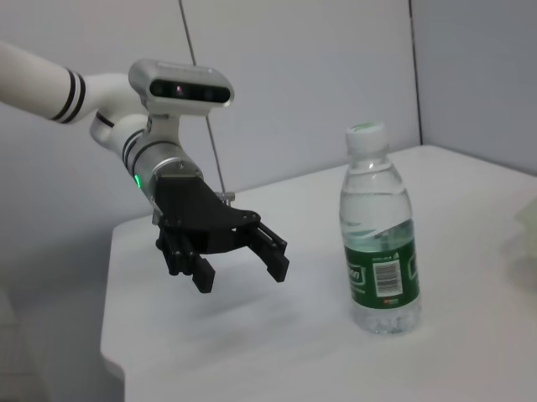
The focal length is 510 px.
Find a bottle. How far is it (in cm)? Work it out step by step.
Position in the image: (375, 209)
Endpoints: (342, 232), (412, 225)
Apparent span = √((412 − 342)² + (232 − 225)²) = 70 px
Actual span ≈ 5.7 cm
Depth = focal length × actual span / apparent span = 510 × 5.7 / 70 = 41.5 cm
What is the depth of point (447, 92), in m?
0.898
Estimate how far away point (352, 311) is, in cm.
49.2
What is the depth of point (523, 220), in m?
0.492
